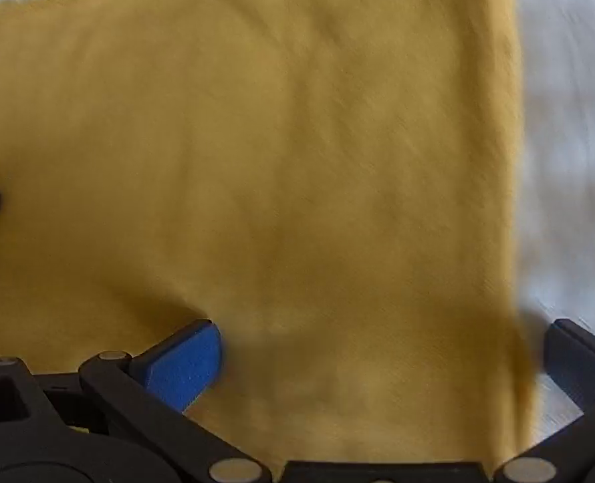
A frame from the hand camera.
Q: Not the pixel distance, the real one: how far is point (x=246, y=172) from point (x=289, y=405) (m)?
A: 0.075 metres.
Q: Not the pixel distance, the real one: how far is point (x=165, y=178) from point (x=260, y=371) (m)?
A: 0.074 metres.
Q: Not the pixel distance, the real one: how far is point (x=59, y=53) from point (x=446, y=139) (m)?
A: 0.192 metres.
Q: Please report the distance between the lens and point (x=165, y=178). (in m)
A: 0.168 metres.
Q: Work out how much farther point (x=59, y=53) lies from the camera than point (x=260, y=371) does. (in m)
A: 0.078 metres.
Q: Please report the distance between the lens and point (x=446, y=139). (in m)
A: 0.149 metres.
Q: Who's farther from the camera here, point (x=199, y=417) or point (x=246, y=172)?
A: Point (x=246, y=172).
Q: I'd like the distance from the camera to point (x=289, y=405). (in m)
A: 0.134 metres.
